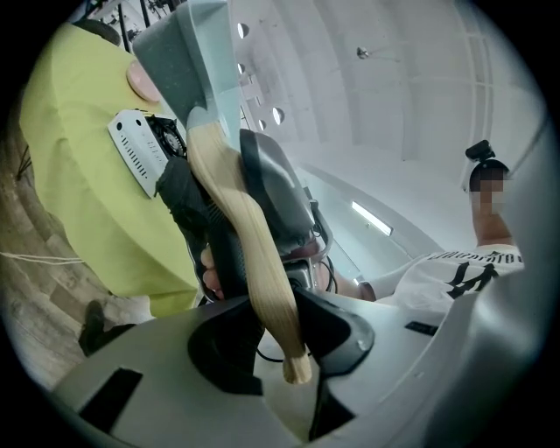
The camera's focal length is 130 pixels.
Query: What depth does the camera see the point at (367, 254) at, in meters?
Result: Around 2.906 m.
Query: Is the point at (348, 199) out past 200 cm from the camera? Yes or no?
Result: yes
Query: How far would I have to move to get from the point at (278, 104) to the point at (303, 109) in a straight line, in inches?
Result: My estimate is 71.2 in.
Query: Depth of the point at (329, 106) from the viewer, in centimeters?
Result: Depth: 295.6 cm.
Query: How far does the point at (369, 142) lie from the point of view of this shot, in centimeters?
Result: I'd say 249.8 cm.
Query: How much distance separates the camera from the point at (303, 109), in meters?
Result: Somewhere near 4.033 m.
